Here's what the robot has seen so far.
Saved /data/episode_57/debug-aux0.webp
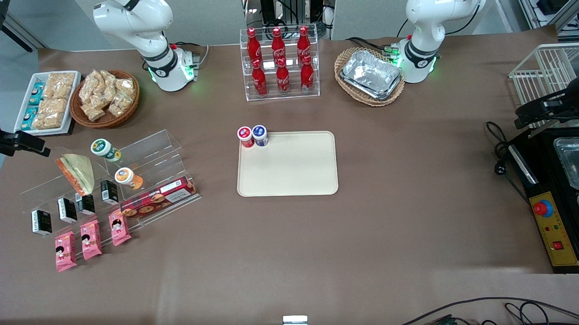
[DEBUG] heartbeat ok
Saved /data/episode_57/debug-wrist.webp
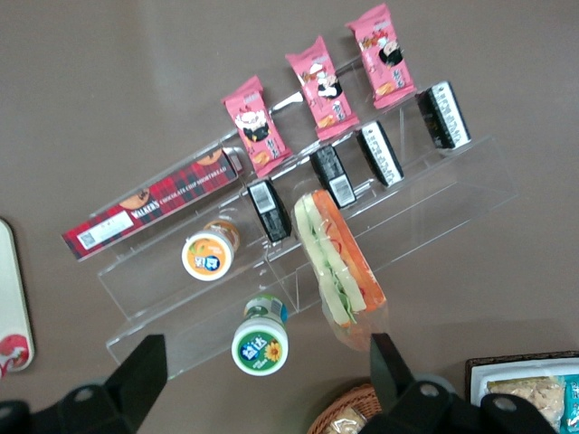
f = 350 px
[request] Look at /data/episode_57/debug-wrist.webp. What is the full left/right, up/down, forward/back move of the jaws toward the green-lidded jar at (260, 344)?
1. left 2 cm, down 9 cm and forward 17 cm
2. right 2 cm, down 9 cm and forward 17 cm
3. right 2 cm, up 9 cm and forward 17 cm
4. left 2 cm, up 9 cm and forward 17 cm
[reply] 1.
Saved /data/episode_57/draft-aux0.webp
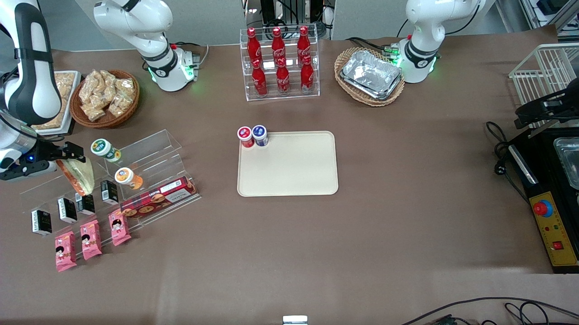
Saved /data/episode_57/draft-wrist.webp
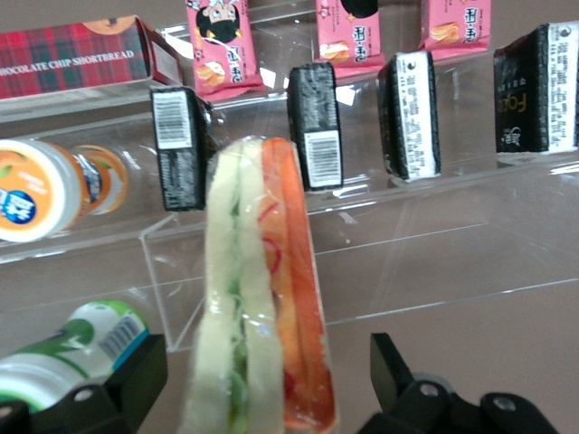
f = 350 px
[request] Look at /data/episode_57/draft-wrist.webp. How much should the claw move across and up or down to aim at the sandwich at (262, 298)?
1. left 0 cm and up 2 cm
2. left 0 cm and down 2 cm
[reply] 1.
